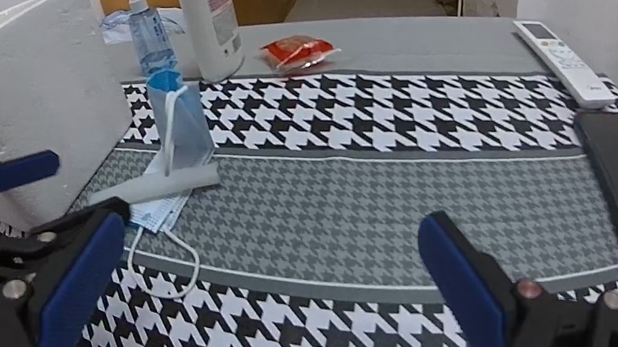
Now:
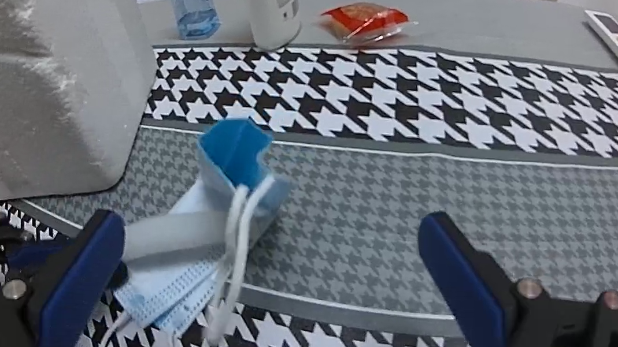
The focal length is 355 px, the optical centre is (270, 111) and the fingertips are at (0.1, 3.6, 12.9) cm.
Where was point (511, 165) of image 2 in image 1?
[410, 163]
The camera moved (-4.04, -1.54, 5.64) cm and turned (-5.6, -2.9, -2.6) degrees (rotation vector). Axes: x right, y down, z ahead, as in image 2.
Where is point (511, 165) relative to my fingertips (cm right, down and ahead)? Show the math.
Same point in image 1: (410, 163)
Lens distortion: too large to triangulate
Depth ≈ 18.6 cm
Right of the camera ≈ 15.4 cm
Down from the camera ≈ 3.5 cm
From the fingertips = (right, down, depth) − fingertips = (15.4, 3.5, 18.6) − (0.1, 3.6, 12.9) = (15.3, -0.1, 5.7) cm
Between the fingers? no
